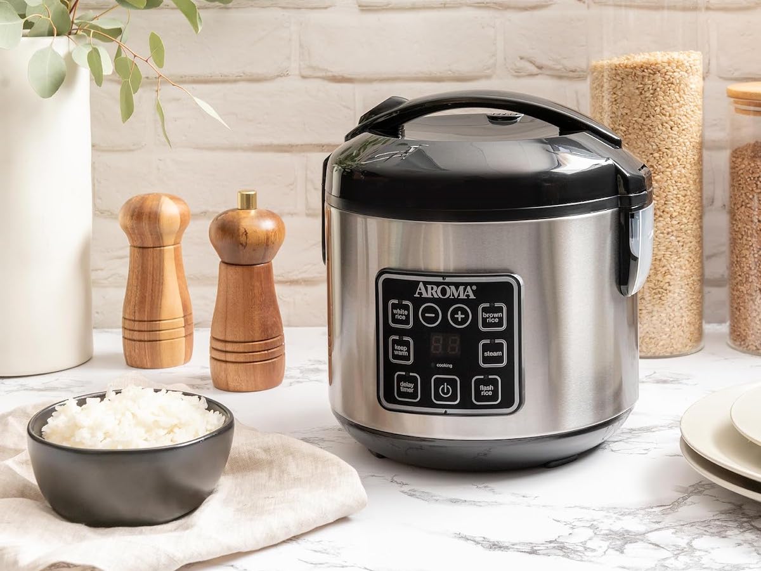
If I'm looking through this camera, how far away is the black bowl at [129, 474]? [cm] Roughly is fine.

84

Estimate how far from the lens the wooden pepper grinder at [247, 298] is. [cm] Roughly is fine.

113

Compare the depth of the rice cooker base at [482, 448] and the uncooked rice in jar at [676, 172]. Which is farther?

uncooked rice in jar

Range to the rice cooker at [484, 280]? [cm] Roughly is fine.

90

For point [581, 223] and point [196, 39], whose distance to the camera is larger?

point [196, 39]

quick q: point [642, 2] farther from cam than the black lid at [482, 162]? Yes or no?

Yes

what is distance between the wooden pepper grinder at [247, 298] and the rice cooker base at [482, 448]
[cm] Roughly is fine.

28

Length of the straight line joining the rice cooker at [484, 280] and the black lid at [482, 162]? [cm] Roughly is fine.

7

